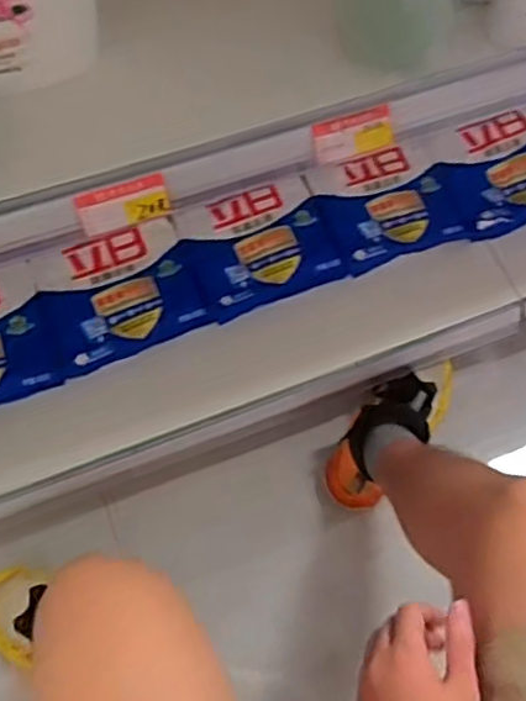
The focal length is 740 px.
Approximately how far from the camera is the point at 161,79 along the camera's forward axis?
0.737 m

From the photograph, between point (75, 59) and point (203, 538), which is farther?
point (203, 538)

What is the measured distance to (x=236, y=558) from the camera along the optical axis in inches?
40.94

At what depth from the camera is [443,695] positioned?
0.535 meters

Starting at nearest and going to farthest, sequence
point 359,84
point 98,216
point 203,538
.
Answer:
point 98,216 < point 359,84 < point 203,538

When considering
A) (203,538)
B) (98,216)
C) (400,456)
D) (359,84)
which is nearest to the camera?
(98,216)

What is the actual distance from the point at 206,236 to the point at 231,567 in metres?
0.472

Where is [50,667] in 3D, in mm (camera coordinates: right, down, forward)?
(-138, 206, 501)

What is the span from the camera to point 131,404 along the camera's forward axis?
1.025 meters

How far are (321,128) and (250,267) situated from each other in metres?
0.466

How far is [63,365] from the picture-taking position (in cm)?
102.3

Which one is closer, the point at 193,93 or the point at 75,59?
the point at 75,59

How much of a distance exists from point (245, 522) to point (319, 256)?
393mm

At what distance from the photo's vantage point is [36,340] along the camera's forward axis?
1.026 metres

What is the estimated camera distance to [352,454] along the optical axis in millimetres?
1020

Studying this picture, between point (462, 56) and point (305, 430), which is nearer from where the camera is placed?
point (462, 56)

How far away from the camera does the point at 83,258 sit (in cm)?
106.6

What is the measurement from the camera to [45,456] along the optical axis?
0.988m

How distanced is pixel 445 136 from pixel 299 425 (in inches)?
20.12

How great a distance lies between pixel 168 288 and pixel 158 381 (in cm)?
13.1

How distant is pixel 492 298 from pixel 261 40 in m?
0.575

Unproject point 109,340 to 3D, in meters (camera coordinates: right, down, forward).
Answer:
(-0.208, -0.016, 1.028)

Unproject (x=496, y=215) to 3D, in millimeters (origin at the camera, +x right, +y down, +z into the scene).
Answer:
(356, -206, 1095)
